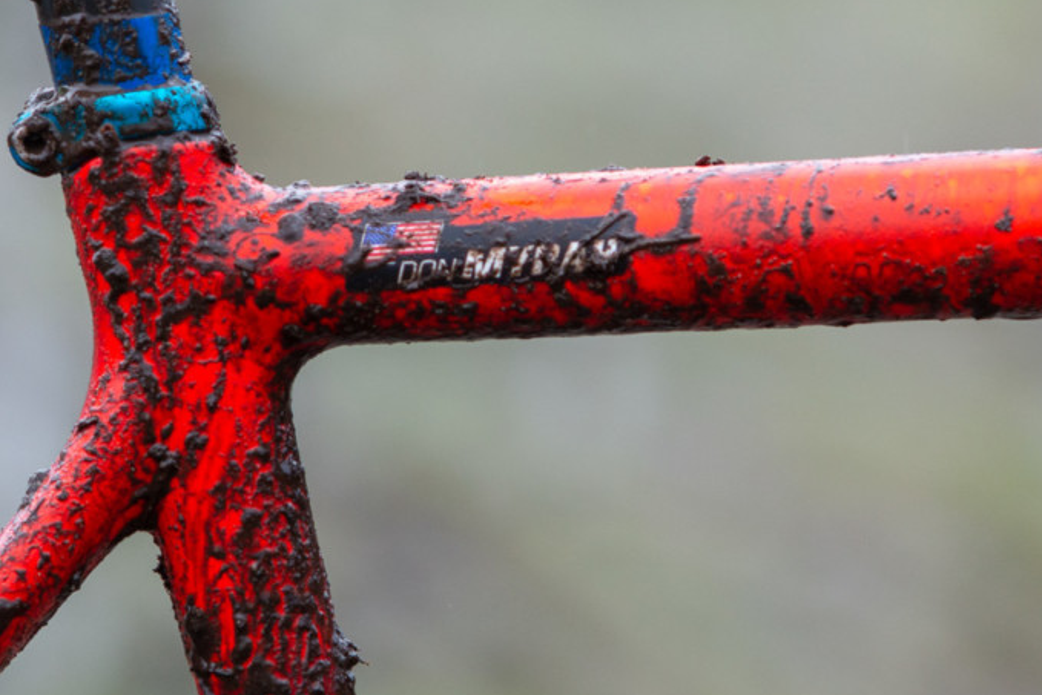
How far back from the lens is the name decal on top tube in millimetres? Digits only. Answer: 393
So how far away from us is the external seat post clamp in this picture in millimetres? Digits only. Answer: 413
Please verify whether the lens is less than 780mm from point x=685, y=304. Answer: Yes.
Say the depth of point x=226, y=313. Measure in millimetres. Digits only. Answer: 409
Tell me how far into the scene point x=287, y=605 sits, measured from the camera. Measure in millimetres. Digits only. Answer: 412
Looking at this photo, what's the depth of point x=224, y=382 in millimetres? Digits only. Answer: 409
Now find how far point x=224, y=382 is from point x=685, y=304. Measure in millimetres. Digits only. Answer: 103
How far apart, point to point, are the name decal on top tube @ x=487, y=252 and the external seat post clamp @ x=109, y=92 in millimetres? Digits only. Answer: 93
